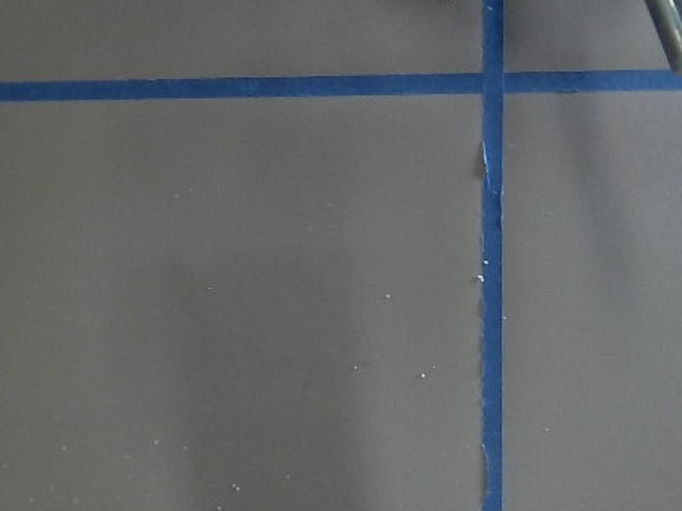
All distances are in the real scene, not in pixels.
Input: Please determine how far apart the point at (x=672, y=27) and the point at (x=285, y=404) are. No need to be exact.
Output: About 241 mm
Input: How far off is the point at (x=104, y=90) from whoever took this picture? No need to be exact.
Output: About 356 mm
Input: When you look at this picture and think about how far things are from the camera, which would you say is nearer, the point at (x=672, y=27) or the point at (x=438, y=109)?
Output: The point at (x=672, y=27)
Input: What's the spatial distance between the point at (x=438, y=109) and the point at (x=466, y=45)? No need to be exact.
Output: About 34 mm
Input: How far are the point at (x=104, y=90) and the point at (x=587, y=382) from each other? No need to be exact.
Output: About 283 mm
